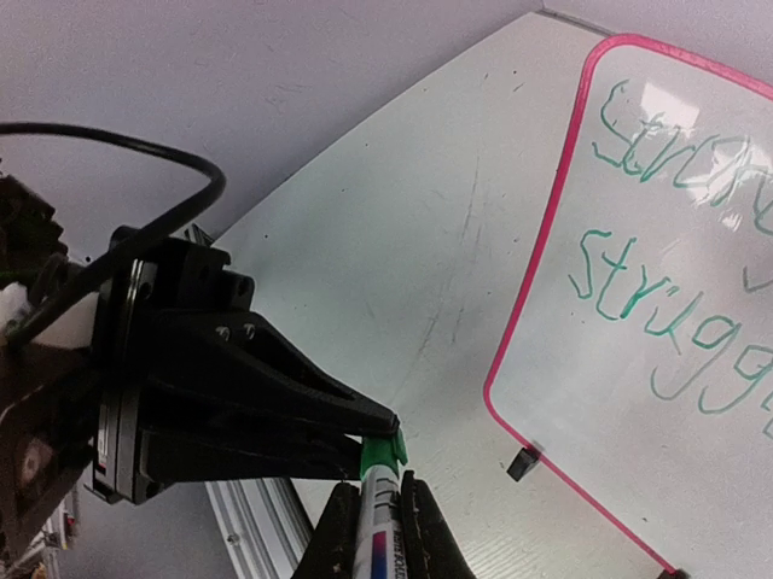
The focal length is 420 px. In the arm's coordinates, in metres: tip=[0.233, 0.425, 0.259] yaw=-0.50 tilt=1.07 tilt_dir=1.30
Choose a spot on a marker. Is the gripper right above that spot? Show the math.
Marker: pixel (379, 557)
Where the gripper would land: (387, 498)
Error right in the image ≈ 0.009 m
Error up in the image ≈ -0.013 m
Image right, in the arm's axes = (cos(yaw), sin(yaw)) = (cos(-0.50), sin(-0.50)) = (0.878, -0.479)
Image up, in the arm's axes = (-sin(yaw), cos(yaw)) = (0.479, 0.878)
Move = error right × image right + error up × image up = 0.009 × (0.878, -0.479) + (-0.013) × (0.479, 0.878) = (0.002, -0.016) m
Goal = tip + move = (0.233, 0.425) + (0.002, -0.016) = (0.235, 0.409) m
Distance to move = √(0.002² + (-0.016)²) = 0.016 m
Lined up (within 0.02 m)? 0.016 < 0.02, so yes
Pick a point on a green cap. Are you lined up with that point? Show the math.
Green cap: pixel (379, 451)
Where the gripper would land: (387, 498)
Error right in the image ≈ -0.010 m
Error up in the image ≈ 0.015 m
Image right, in the arm's axes = (cos(yaw), sin(yaw)) = (cos(-0.50), sin(-0.50)) = (0.878, -0.479)
Image up, in the arm's axes = (-sin(yaw), cos(yaw)) = (0.479, 0.878)
Move = error right × image right + error up × image up = -0.010 × (0.878, -0.479) + 0.015 × (0.479, 0.878) = (-0.002, 0.018) m
Goal = tip + move = (0.233, 0.425) + (-0.002, 0.018) = (0.231, 0.443) m
Distance to move = √((-0.002)² + 0.018²) = 0.018 m
Lined up (within 0.02 m)? 0.018 < 0.02, so yes
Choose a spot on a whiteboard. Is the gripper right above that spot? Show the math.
Whiteboard: pixel (632, 367)
Where the gripper would land: (387, 498)
Error right in the image ≈ 0.094 m
Error up in the image ≈ 0.062 m
Image right, in the arm's axes = (cos(yaw), sin(yaw)) = (cos(-0.50), sin(-0.50)) = (0.878, -0.479)
Image up, in the arm's axes = (-sin(yaw), cos(yaw)) = (0.479, 0.878)
Move = error right × image right + error up × image up = 0.094 × (0.878, -0.479) + 0.062 × (0.479, 0.878) = (0.112, 0.009) m
Goal = tip + move = (0.233, 0.425) + (0.112, 0.009) = (0.345, 0.434) m
Distance to move = √(0.112² + 0.009²) = 0.112 m
Lined up (within 0.02 m)? 0.112 ≥ 0.02, so no
